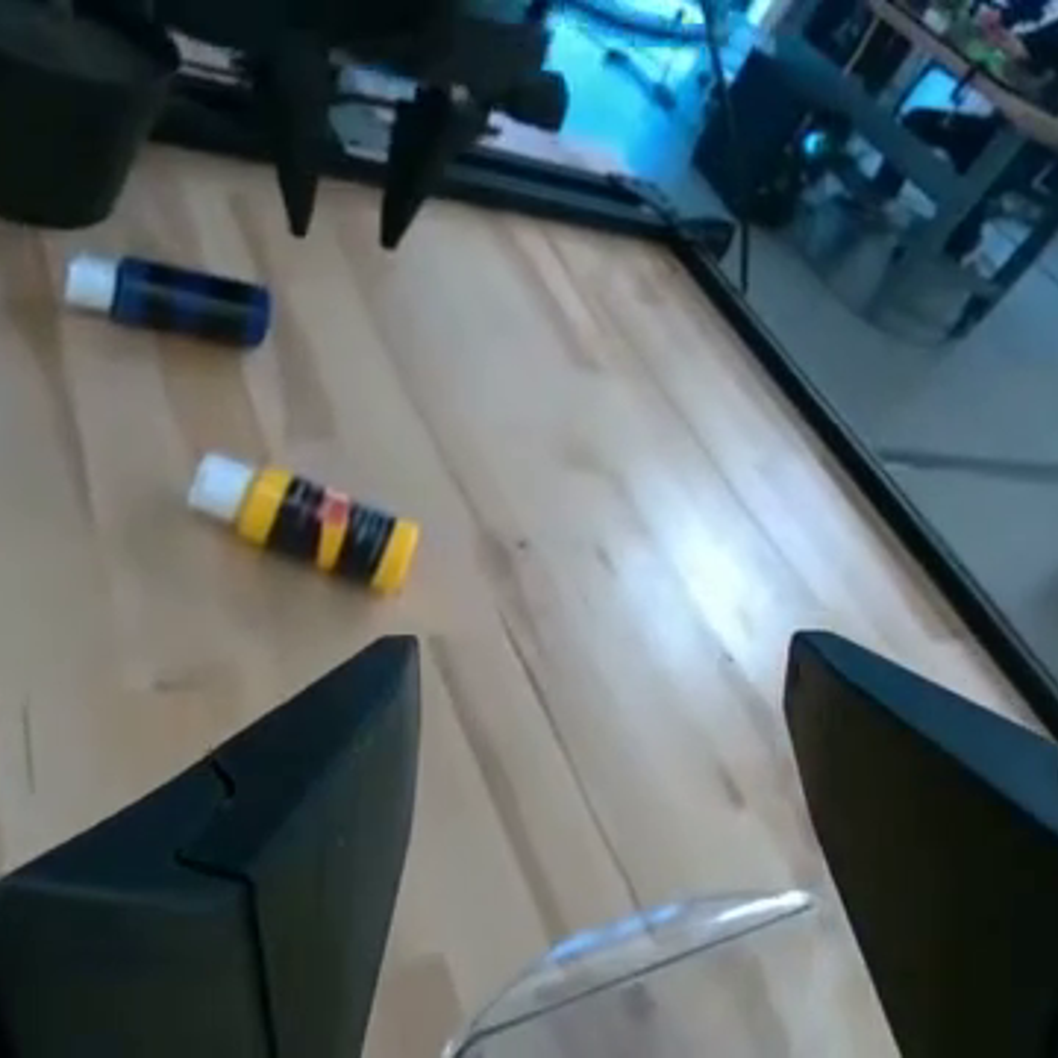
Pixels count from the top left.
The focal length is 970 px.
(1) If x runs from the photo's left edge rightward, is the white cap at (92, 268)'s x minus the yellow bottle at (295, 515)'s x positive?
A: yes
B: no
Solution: B
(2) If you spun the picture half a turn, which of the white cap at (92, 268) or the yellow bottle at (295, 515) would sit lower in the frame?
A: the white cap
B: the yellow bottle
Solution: A
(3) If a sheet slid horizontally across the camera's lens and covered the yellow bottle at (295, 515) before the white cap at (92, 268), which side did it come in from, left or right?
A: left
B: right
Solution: B
